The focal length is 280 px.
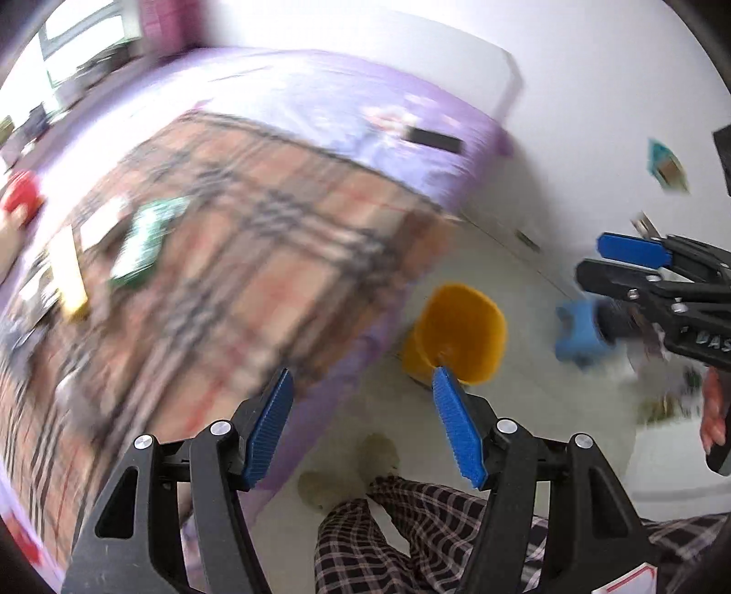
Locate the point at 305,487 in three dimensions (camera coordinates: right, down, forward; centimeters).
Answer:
(-17.5, 56.1, 69.4)

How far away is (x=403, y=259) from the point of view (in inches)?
7.84

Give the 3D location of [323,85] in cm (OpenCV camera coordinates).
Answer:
(-14.0, -74.6, 75.7)

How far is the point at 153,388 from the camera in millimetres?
131

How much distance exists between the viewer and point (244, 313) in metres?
0.157

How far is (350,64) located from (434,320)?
1.016 meters

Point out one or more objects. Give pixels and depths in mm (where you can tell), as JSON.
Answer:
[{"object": "green packet", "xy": [146, 242], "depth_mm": 172}, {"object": "blue stool", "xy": [580, 329], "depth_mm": 916}, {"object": "orange bin", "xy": [462, 329], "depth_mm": 735}, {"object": "yellow strip", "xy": [69, 270]}, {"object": "plaid blanket", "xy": [256, 256], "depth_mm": 174}]

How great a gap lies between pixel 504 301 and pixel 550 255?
34.4 cm

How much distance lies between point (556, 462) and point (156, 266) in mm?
245

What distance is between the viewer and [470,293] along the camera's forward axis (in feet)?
2.015

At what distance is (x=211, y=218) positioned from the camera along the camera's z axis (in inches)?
7.31

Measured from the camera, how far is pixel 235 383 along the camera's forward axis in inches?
5.50

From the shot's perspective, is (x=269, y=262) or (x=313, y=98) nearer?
(x=269, y=262)

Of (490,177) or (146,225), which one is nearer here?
(146,225)

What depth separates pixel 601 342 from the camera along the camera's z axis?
2.621ft

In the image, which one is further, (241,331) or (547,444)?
(241,331)

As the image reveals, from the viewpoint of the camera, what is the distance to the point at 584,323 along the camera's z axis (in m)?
0.909

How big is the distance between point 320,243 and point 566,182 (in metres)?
1.074
